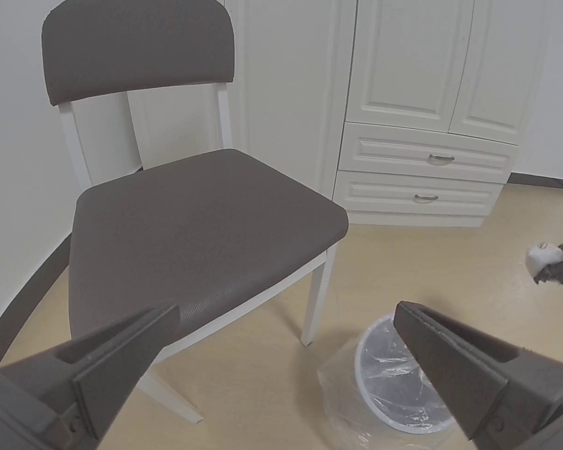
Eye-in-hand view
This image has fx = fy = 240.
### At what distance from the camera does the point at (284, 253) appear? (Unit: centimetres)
29.4 centimetres.

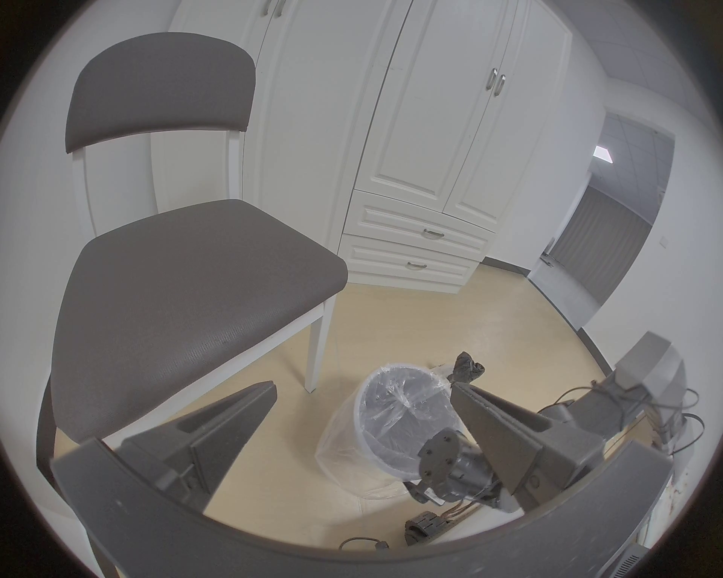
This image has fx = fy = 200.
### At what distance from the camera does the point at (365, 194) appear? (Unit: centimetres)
68.3 centimetres.

